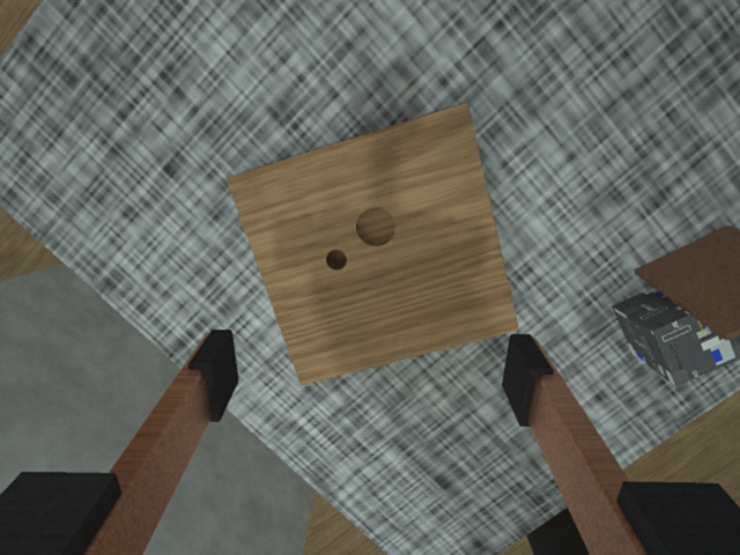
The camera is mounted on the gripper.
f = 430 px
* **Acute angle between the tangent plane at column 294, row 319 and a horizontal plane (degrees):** 0°
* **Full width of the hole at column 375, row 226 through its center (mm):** 31 mm
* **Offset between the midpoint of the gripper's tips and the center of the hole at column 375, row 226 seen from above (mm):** 12 mm
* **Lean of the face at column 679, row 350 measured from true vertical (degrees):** 90°
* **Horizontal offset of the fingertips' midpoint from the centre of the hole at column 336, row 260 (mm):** 39 mm
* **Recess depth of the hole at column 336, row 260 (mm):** 21 mm
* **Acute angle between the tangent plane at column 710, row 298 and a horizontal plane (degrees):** 73°
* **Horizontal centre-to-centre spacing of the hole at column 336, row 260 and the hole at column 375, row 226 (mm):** 41 mm
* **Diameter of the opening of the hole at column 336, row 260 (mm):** 17 mm
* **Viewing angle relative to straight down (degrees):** 14°
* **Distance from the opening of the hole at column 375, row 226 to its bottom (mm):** 12 mm
